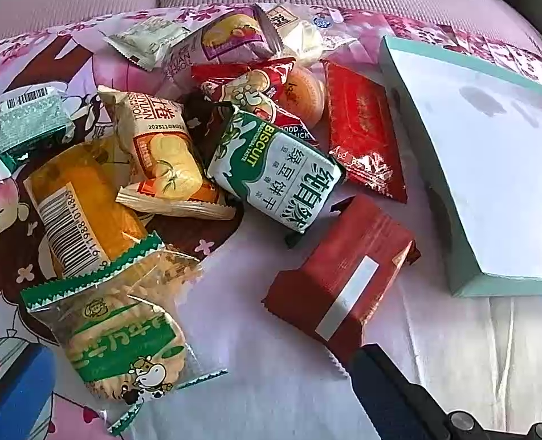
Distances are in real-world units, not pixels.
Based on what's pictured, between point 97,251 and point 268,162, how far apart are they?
0.09m

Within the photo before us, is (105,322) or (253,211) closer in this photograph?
(105,322)

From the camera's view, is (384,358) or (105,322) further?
(105,322)

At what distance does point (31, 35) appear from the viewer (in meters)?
0.32

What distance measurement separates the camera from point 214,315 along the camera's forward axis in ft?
0.53

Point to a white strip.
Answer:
(346, 297)

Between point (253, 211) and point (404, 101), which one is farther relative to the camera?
point (404, 101)

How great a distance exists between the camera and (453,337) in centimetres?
16.4

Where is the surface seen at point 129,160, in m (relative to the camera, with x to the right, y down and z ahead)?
(-0.071, -0.031, 0.166)

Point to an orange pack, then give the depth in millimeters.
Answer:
[84, 209], 140 millimeters

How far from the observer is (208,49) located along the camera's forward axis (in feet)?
0.69

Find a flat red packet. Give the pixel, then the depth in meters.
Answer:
[363,135], 0.211 meters

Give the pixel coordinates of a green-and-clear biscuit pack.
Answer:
(123, 340)

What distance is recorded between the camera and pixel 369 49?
1.016 feet

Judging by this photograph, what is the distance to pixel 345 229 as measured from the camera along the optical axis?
0.17m

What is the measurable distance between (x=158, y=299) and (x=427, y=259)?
14.8 centimetres

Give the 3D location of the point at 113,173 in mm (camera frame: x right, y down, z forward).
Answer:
(-80, -25, 166)

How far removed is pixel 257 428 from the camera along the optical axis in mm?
135

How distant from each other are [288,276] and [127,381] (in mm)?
84

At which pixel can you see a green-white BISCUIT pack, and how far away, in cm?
[274, 172], 16.9 cm

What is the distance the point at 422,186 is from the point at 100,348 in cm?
20.7

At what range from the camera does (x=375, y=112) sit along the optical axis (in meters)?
0.23
